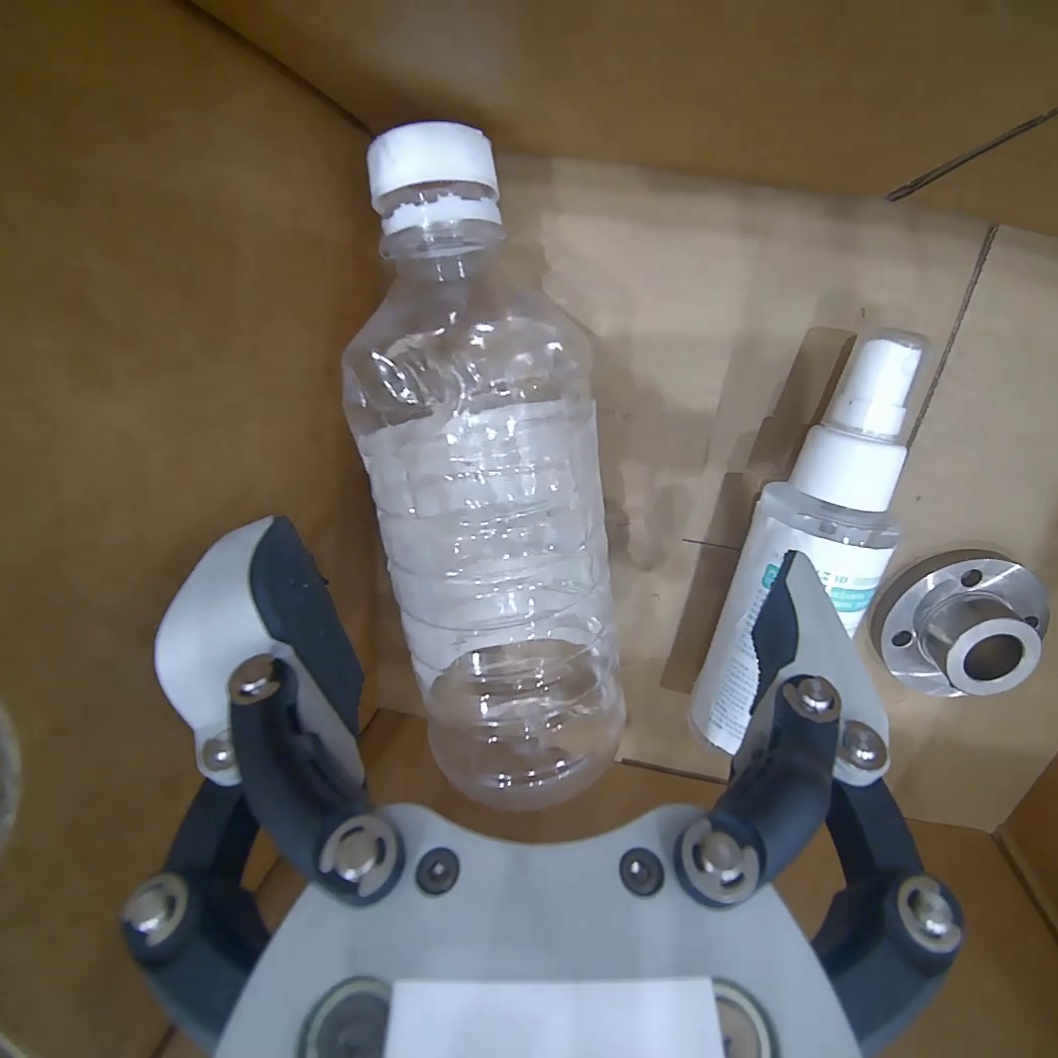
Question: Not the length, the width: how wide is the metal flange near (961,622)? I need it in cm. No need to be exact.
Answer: 6 cm

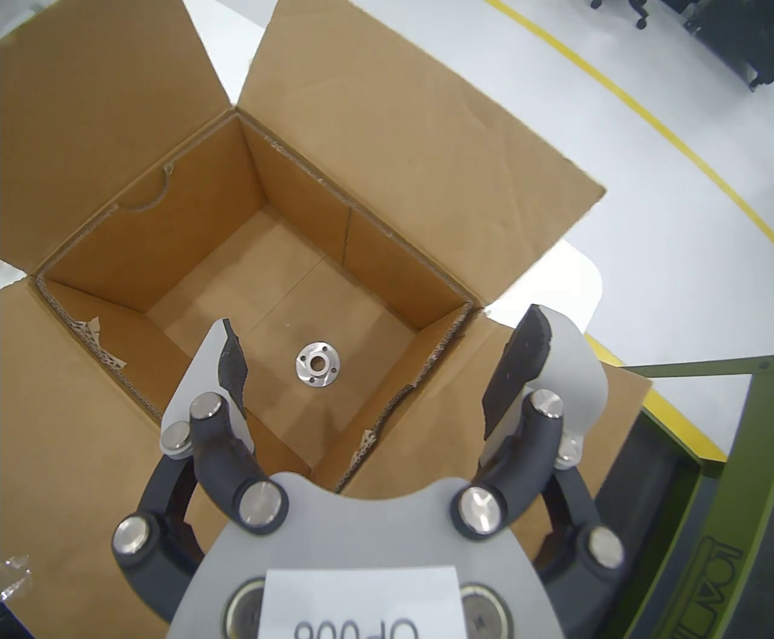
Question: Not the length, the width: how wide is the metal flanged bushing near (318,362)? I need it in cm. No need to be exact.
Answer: 6 cm

